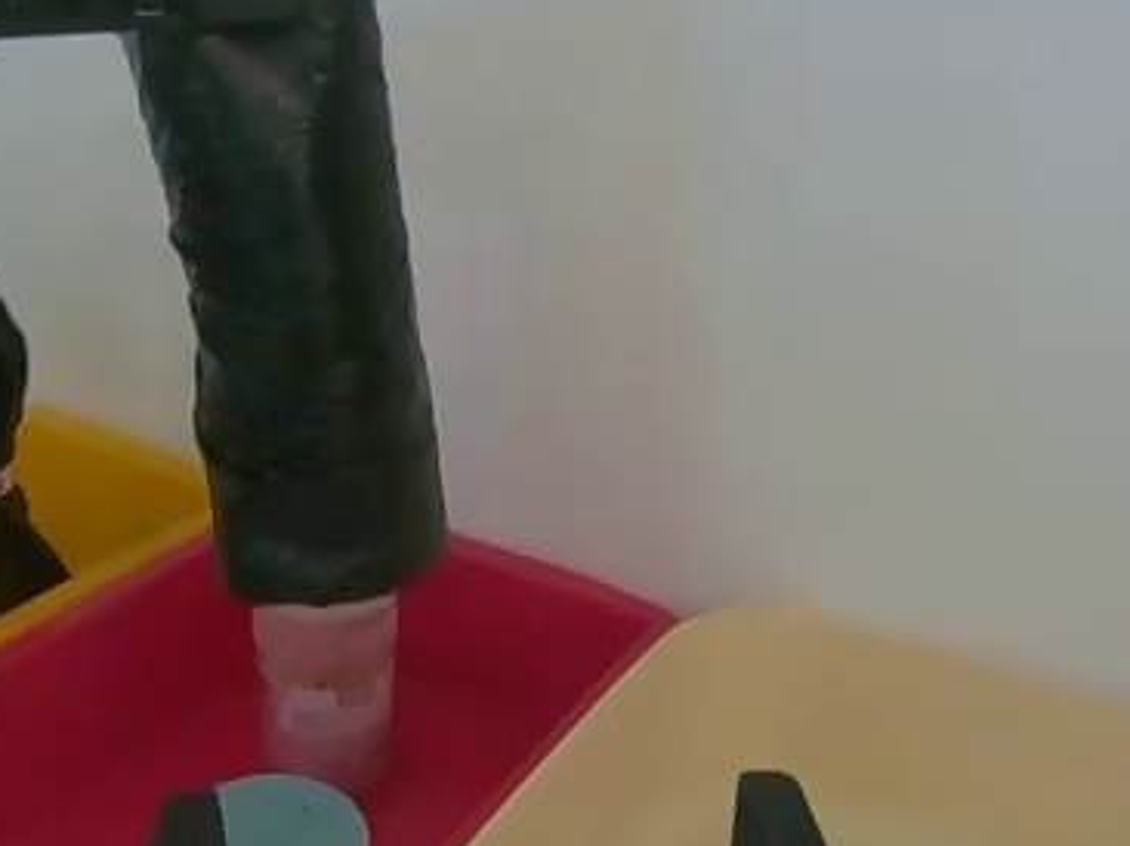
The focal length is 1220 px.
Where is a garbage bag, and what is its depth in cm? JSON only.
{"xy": [273, 112], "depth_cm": 21.5}
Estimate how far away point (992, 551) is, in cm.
39.2
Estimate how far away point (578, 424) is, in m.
0.454
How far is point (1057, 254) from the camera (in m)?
0.344
